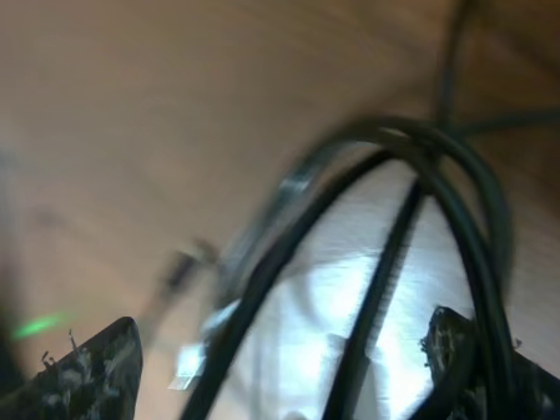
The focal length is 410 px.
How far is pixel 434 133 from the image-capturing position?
0.134m

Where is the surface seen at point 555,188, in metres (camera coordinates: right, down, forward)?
(0.080, -0.006, 0.117)

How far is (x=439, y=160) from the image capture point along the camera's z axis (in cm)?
13.3

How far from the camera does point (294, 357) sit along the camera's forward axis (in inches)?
7.13

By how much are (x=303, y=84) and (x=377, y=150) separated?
0.132 feet

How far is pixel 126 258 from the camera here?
0.248m

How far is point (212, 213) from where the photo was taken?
0.652ft

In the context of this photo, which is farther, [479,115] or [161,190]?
[161,190]

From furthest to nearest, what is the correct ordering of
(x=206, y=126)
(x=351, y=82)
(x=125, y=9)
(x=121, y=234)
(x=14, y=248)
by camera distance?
(x=14, y=248)
(x=121, y=234)
(x=125, y=9)
(x=206, y=126)
(x=351, y=82)

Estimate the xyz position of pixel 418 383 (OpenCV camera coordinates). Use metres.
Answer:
(0.051, 0.064, 0.149)

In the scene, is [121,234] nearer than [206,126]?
No

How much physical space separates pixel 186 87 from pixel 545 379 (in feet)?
0.597

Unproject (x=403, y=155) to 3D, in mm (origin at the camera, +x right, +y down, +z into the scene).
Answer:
(42, -19, 137)

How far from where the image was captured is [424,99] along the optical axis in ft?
0.443

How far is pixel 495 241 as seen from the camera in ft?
0.416

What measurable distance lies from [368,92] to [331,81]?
0.016 m

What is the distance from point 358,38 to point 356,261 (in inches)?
3.24

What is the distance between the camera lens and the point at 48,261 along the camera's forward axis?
0.310 meters

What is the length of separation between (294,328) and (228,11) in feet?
0.467

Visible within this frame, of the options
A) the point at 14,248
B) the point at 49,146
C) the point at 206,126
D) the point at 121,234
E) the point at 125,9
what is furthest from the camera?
the point at 14,248

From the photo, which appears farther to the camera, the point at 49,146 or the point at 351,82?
the point at 49,146

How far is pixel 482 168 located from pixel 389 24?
5.8 cm

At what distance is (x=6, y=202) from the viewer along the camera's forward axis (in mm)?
340
